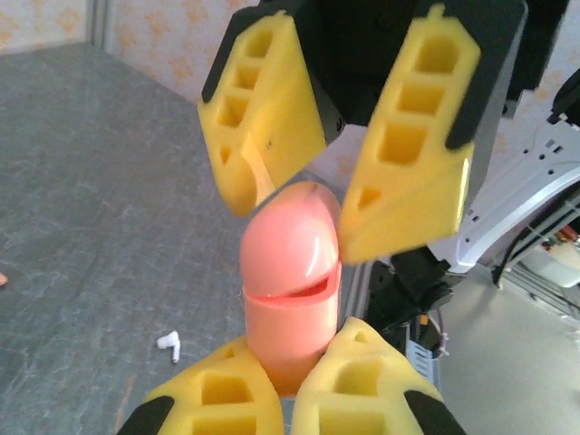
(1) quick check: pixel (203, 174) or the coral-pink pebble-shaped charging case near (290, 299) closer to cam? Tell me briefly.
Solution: The coral-pink pebble-shaped charging case near (290, 299) is nearer.
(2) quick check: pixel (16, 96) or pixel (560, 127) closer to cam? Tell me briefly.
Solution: Pixel (560, 127) is nearer.
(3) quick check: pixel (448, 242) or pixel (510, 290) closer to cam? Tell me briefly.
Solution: Pixel (448, 242) is nearer.
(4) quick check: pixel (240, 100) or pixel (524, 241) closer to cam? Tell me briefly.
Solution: Pixel (240, 100) is nearer.
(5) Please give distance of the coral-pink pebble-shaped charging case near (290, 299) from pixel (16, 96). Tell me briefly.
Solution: That's roughly 67.1 cm.
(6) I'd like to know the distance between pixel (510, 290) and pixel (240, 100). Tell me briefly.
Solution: Looks like 85.0 cm.
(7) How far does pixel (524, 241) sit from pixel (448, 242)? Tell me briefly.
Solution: approx 38.1 cm
